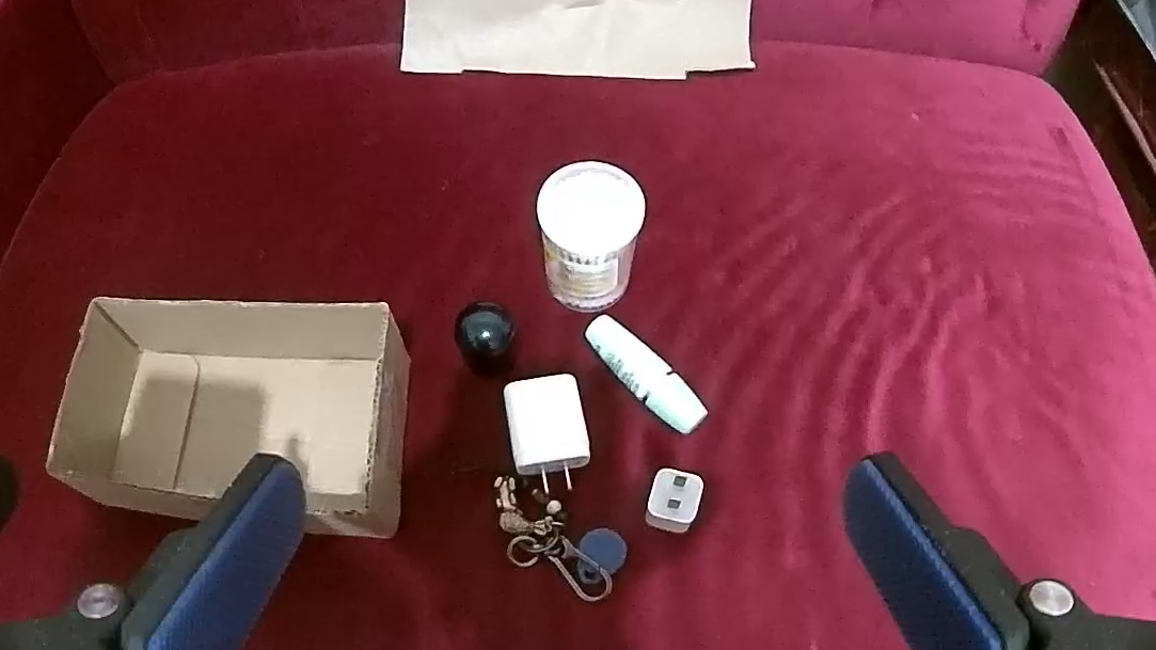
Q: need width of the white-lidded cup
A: 5.2 cm
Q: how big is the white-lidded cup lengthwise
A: 9.3 cm
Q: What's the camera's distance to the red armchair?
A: 54.7 cm
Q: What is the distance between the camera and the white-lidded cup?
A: 37.1 cm
